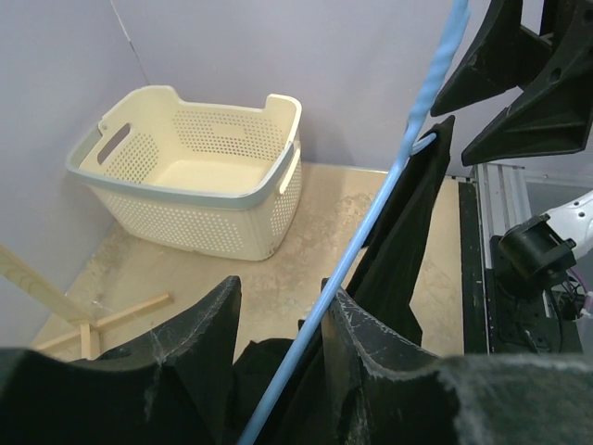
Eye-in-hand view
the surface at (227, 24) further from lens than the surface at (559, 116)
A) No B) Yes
B)
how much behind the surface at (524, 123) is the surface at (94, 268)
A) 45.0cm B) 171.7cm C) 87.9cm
A)
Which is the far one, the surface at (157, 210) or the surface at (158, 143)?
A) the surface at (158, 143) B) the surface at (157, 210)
A)
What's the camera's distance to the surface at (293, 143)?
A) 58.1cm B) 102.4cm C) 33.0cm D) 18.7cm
A)
